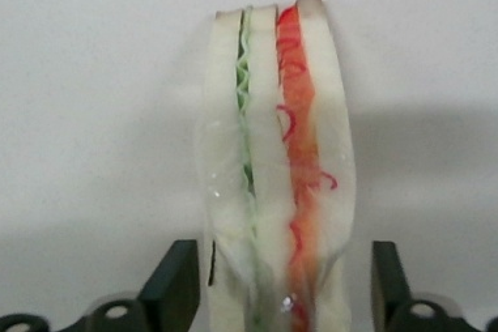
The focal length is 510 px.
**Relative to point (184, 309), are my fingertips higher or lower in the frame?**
Higher

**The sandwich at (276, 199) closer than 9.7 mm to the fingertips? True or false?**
False

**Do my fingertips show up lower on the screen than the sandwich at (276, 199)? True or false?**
True

